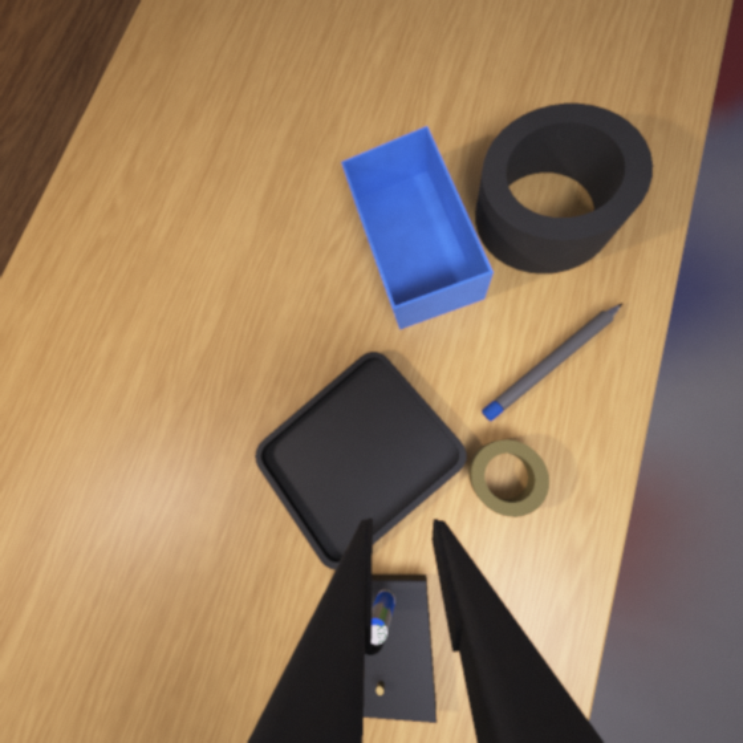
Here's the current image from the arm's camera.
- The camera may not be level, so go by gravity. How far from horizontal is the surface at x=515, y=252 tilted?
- about 90°
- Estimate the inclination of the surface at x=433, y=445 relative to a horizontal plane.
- about 0°
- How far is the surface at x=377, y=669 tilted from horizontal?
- about 0°
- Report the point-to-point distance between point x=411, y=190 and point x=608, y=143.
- about 0.15 metres
